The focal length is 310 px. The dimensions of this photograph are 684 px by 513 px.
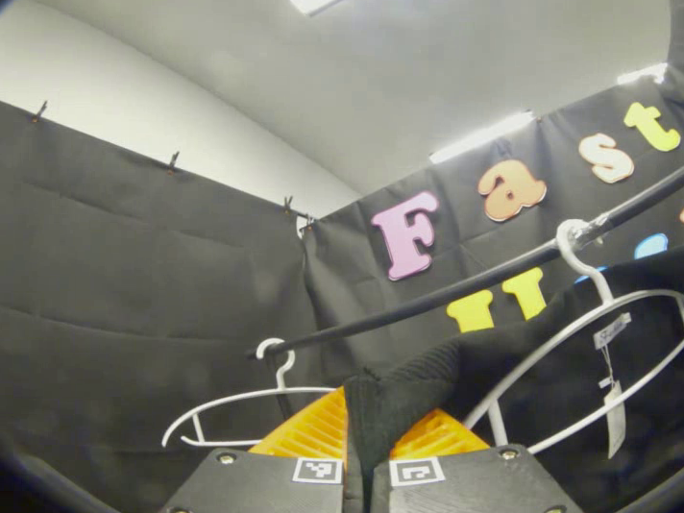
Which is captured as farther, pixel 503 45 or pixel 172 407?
pixel 503 45

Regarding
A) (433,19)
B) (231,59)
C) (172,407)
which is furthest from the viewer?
(231,59)

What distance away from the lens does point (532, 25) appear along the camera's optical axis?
3.770 feet

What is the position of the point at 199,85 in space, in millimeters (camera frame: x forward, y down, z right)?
(1726, -1361, -1077)

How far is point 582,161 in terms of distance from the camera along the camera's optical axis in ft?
2.55

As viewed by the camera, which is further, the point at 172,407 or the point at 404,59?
the point at 404,59

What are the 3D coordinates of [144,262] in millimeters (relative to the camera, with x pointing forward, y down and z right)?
(820, 39, -617)

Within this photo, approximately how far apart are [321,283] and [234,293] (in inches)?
17.02

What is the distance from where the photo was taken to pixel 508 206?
3.107 feet

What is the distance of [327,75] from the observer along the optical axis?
1746mm

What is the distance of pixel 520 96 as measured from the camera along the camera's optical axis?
5.709 feet

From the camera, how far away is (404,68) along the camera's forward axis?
66.11 inches

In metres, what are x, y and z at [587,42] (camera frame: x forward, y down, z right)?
(1.100, -1.682, 1.737)

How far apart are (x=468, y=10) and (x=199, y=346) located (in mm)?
2368

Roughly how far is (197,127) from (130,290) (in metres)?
1.27

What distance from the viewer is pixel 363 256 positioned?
1.32m

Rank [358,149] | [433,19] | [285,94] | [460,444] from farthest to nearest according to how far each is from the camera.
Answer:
[358,149], [285,94], [433,19], [460,444]

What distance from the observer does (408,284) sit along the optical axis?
1153 millimetres

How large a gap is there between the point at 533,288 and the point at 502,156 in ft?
1.99

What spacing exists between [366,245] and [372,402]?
4.035 feet

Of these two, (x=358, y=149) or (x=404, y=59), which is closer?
(x=404, y=59)

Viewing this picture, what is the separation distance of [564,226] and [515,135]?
103.4cm

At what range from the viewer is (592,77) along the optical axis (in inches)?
53.79
